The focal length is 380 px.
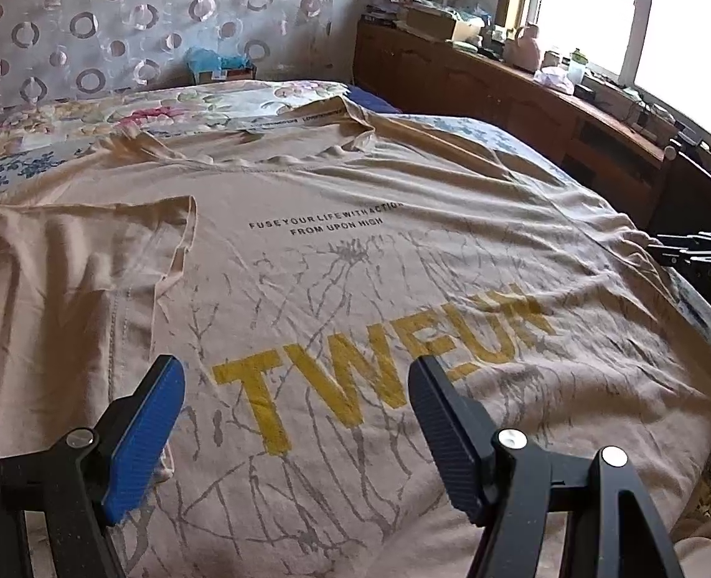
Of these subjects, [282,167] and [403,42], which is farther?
[403,42]

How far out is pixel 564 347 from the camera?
19.5cm

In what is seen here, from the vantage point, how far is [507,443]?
0.246 feet

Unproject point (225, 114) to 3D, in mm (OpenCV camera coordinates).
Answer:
(-388, -537, 1054)

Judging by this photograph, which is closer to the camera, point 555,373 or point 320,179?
point 555,373

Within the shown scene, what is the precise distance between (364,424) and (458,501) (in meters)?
0.074

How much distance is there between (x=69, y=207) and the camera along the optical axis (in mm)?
191

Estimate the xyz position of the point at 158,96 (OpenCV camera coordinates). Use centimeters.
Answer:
(-67.1, -67.7, 110.0)

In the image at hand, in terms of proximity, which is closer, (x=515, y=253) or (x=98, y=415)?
(x=98, y=415)

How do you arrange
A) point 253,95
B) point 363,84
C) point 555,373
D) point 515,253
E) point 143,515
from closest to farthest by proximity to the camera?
point 143,515 < point 555,373 < point 515,253 < point 253,95 < point 363,84

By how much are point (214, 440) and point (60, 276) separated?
4.63 inches

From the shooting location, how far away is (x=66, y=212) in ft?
0.627

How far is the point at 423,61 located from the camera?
65.18 inches

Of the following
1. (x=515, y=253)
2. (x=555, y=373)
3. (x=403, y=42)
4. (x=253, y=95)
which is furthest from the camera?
(x=403, y=42)

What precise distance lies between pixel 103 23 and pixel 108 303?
198.6 cm

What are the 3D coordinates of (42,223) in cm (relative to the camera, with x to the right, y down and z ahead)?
(-19.2, -3.9, 17.9)

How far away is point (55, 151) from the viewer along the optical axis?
0.263 metres

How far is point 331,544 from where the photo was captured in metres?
0.108

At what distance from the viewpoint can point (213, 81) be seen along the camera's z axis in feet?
5.153

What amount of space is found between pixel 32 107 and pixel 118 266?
2047 millimetres

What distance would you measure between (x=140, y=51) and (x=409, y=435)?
2078 millimetres

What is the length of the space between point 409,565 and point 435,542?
0.013 meters

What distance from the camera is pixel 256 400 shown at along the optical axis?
0.144 m
